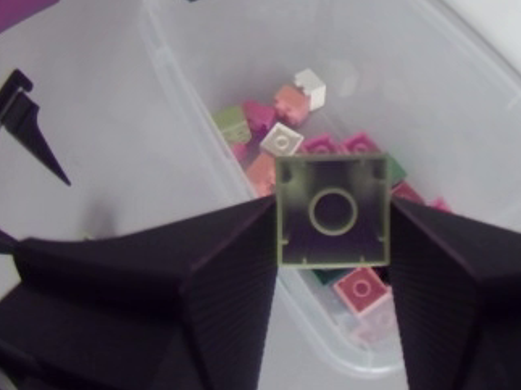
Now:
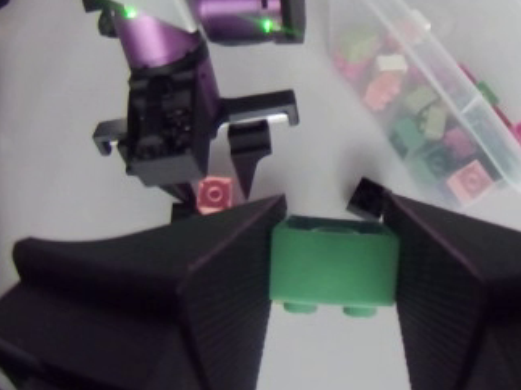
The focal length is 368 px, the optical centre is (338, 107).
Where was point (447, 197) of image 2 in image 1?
[332, 308]
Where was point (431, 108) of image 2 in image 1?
hidden
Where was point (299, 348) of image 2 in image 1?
out of view
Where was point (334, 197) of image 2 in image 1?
hidden
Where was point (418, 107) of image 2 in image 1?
hidden
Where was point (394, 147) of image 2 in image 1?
hidden
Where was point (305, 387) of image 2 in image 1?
out of view
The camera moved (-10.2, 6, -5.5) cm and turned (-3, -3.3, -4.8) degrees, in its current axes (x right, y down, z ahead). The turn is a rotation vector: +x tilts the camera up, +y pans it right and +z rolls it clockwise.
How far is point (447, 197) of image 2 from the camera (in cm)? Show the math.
In image 1: (332, 308)
Lens distortion: too large to triangulate
Depth by eye ≈ 31.8 cm
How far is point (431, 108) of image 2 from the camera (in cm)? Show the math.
In image 1: hidden, so can't triangulate
Depth by eye ≈ 27.0 cm
